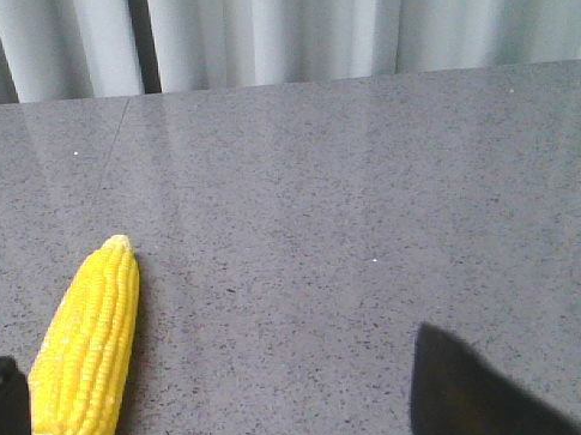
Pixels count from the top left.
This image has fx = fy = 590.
Does reaching the corn located at column 77, row 378 mean moving the hand left or right?
=> Left
Ignoring left-right and up-down, how far ahead of the fingers along the approach axis is the corn located at column 77, row 378?
=> 15.9 cm
